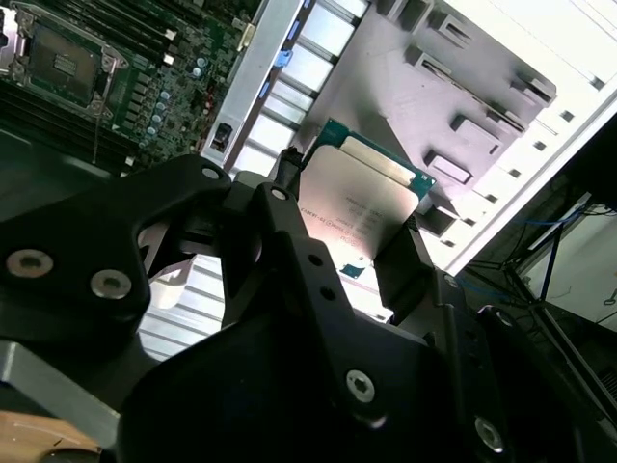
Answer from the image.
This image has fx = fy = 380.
Q1. What distance separates pixel x=129, y=140 from the camera?
A1. 39.4 centimeters

Q2. What's the distance from my viewpoint to pixel x=598, y=255?
A2. 139.0 centimeters

Q3. Find the cpu. Give the pixel, then the depth in cm. (Use 'unknown' if it's out of view.)
A3. x=362, y=198, 14.9 centimeters

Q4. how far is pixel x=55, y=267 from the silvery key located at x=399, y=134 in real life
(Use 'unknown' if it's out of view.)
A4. unknown

